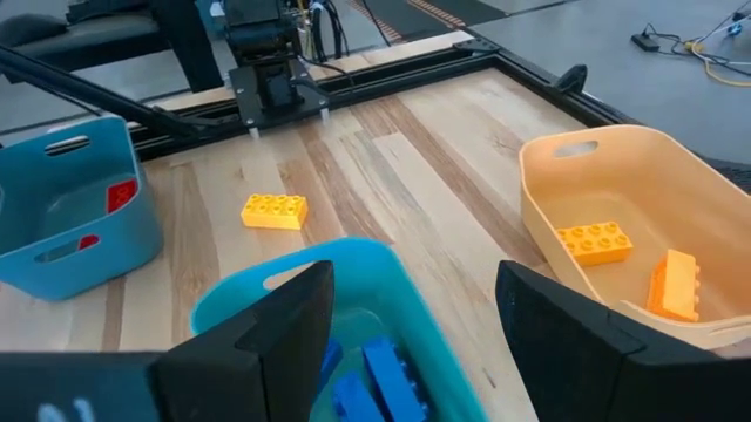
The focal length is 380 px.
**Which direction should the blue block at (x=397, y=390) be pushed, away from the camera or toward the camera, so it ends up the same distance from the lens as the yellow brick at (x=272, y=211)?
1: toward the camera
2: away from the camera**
2: away from the camera

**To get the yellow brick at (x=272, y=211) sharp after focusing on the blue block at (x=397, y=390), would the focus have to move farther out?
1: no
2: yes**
2: yes

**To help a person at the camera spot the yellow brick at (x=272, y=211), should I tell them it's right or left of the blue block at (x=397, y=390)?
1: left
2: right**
1: left

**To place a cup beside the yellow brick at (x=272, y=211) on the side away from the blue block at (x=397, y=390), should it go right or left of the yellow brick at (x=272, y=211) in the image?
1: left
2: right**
1: left

